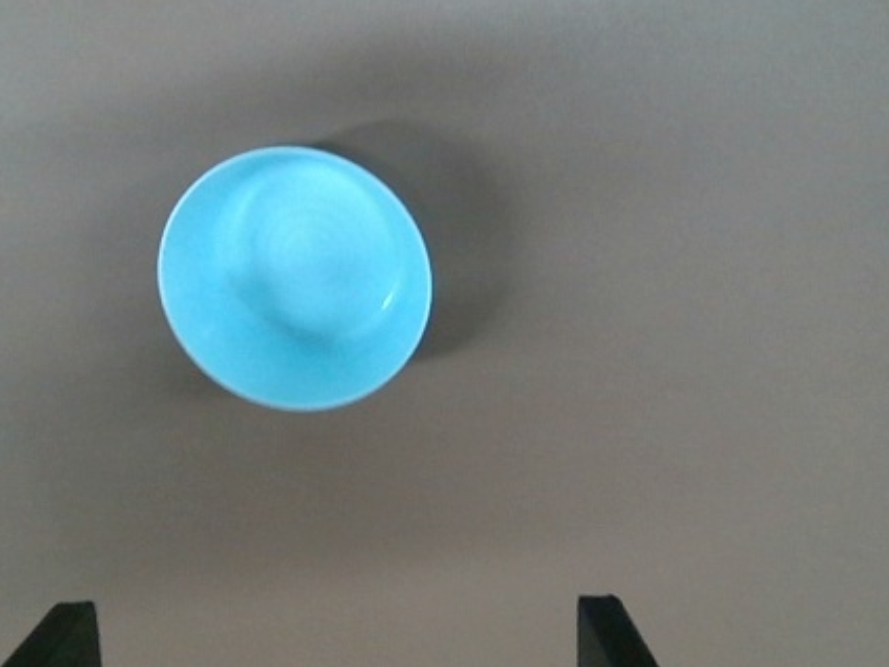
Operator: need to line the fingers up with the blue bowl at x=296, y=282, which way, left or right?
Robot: Left.
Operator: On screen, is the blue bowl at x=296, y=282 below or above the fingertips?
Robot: Above.
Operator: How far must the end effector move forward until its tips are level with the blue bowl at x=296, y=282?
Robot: 9.5 in.
